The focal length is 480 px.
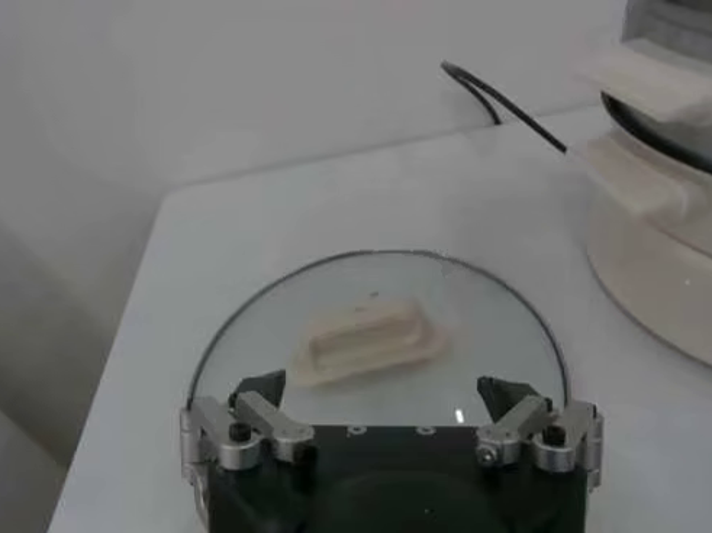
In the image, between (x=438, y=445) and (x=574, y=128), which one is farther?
(x=574, y=128)

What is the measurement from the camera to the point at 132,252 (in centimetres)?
66.4

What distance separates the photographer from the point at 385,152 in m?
0.613

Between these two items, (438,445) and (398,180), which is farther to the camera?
(398,180)

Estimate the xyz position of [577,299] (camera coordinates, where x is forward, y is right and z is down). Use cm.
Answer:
(38.7, 18.1, 2.7)

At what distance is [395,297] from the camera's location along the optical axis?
1.076ft

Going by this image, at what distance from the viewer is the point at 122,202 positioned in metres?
0.619

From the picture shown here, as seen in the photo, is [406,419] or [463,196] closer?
[406,419]

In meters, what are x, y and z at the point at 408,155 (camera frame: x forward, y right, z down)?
(0.602, 0.066, -0.140)

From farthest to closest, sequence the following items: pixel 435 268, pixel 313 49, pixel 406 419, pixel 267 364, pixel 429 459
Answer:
pixel 313 49 > pixel 435 268 > pixel 267 364 > pixel 406 419 > pixel 429 459

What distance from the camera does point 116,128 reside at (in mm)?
562

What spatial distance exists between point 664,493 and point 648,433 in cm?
3.7

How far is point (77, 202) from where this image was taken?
1.997 ft

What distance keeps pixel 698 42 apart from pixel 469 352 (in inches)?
9.13

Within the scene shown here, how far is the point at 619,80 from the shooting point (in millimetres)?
261

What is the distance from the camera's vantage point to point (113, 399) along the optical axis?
1.241ft

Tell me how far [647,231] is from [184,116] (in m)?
0.496

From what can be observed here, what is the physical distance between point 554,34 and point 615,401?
0.460 metres

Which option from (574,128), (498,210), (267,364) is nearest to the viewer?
(267,364)

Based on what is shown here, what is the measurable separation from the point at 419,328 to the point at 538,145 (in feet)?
1.175

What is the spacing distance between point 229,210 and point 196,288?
0.426 ft

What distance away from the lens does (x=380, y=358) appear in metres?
0.327

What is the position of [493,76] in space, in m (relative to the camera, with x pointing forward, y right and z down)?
(0.597, 0.173, -0.239)
